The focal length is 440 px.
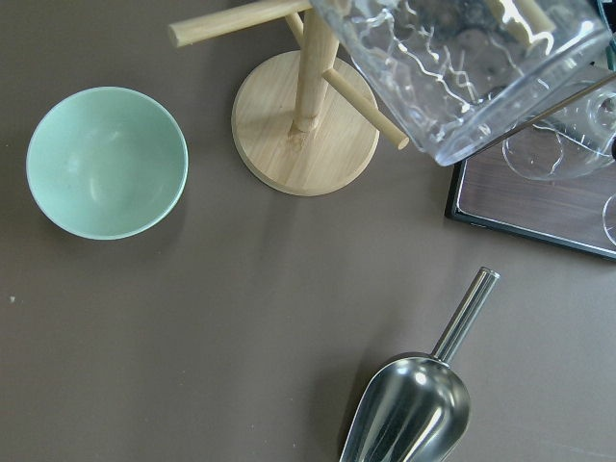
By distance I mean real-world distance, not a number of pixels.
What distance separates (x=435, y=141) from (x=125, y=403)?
0.378 metres

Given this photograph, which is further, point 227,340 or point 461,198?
point 461,198

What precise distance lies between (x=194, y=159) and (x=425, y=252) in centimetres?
25.1

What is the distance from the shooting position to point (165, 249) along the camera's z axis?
43.1 cm

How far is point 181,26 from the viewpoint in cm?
20.0

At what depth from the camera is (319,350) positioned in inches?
17.04

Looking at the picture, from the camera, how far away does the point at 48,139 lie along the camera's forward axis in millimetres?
389

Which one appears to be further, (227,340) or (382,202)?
(382,202)

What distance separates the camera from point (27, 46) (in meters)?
0.442

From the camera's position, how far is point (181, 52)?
0.454 m

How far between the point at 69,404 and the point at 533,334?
45.4 centimetres

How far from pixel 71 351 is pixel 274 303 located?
193 millimetres

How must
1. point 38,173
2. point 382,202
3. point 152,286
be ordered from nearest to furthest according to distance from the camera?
point 38,173, point 152,286, point 382,202

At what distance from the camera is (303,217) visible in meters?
0.446

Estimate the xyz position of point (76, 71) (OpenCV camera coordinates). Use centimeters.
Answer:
(-23.2, -15.8, 44.3)

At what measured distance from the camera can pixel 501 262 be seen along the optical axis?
1.501 feet

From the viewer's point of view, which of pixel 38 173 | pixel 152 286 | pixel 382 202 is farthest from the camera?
pixel 382 202

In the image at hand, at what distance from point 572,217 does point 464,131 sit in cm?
36.0

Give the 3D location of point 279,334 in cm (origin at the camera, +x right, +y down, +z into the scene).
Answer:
(-2.9, 10.2, 43.2)

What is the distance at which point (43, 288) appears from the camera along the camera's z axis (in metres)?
0.418

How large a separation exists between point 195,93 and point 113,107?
84 mm

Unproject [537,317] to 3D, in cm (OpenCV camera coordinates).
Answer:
(23.3, 8.9, 45.4)
